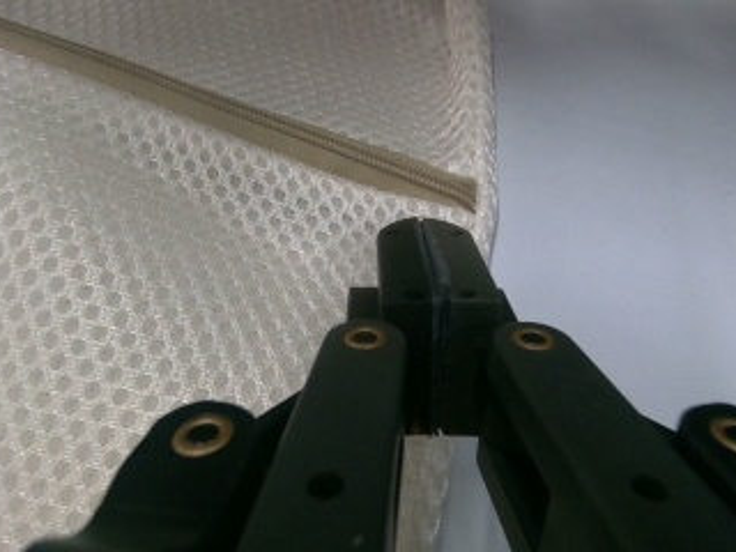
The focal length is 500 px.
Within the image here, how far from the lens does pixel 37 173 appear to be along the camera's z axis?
11.6 centimetres

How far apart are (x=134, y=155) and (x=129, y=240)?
0.023 meters

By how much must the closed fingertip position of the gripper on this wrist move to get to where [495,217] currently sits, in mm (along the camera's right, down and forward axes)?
(16, -16, 7)

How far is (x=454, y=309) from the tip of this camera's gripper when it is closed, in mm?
34

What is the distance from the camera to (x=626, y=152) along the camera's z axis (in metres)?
0.134

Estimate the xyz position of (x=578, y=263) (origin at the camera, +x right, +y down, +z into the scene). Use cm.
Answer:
(5.0, -0.3, 11.8)

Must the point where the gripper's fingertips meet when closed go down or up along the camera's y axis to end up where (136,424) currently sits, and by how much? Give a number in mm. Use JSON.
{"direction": "down", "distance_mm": 23}

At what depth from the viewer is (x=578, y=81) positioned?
14.7cm

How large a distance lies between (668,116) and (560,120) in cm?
3.3

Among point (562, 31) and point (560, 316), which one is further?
point (562, 31)

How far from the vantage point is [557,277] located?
0.116m

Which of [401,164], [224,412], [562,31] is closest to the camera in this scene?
[224,412]

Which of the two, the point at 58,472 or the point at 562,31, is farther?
the point at 562,31

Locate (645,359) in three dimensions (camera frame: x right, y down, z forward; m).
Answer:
(0.061, 0.018, 0.107)

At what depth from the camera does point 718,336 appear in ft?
0.360

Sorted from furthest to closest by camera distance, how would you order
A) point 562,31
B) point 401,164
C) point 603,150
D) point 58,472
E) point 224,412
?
point 562,31 > point 603,150 > point 401,164 > point 58,472 > point 224,412

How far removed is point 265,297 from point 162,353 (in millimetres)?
23

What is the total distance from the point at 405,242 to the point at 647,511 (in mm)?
59

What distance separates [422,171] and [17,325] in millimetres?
89

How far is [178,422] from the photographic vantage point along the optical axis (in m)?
0.061

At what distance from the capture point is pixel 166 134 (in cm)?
12.0

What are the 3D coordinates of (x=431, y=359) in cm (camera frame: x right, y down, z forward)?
(1.0, 1.3, 7.9)

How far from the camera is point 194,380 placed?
0.093m

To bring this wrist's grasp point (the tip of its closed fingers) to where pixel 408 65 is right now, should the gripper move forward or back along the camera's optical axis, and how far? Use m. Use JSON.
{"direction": "forward", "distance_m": 0.034}

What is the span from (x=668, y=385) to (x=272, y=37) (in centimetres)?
13.7

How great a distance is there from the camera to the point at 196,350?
0.101 meters

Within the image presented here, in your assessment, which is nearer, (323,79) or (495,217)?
(495,217)
